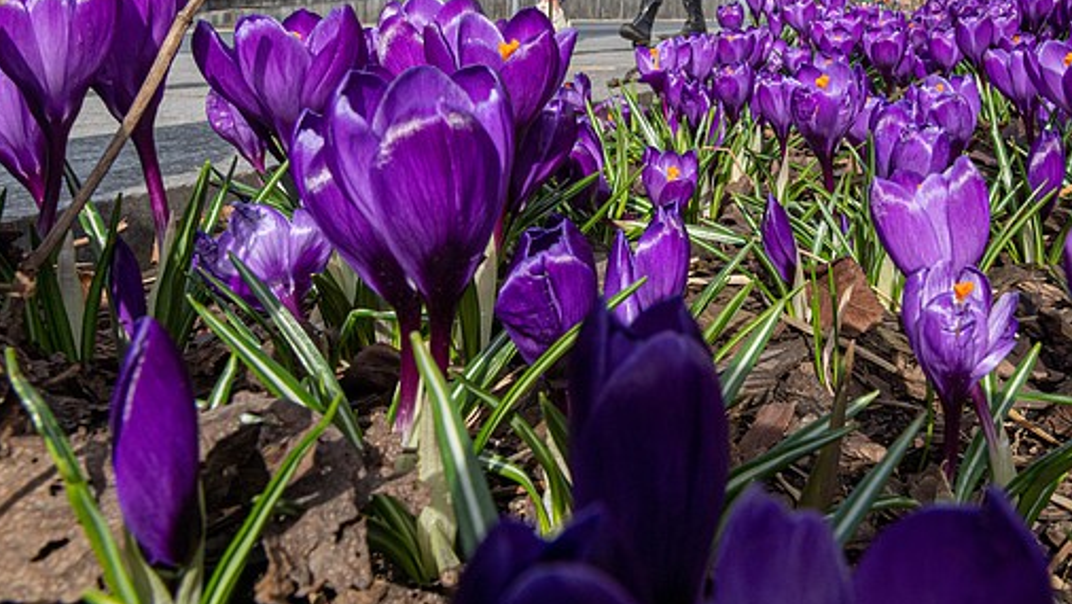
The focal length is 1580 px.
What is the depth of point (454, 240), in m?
0.418
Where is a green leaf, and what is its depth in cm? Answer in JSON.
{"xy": [75, 488], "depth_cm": 39.1}
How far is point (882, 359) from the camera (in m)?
0.526
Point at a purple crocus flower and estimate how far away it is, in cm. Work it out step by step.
Position in the image: (409, 189)
Edges: (405, 427), (409, 70)
Apparent size = √((409 − 405)² + (427 − 70)²) = 357 px
Real size ≈ 9.4 cm
Depth = focal length × real size ÷ apparent size = 1580 × 9.4 ÷ 357 = 41.6 cm
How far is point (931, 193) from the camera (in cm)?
47.7
